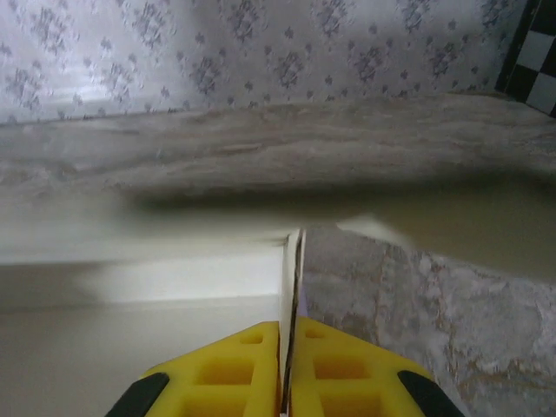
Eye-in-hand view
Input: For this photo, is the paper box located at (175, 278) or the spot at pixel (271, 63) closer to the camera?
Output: the paper box located at (175, 278)
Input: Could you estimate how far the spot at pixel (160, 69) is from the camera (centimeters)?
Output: Approximately 44.7 cm.
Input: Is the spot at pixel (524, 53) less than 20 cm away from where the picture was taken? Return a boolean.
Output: false
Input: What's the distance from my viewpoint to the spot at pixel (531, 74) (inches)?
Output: The depth is 17.0 in.
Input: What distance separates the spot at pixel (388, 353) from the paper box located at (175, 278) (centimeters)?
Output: Roughly 16.0 cm in a straight line.
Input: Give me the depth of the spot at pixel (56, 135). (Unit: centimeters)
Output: 40.1 cm from the camera.
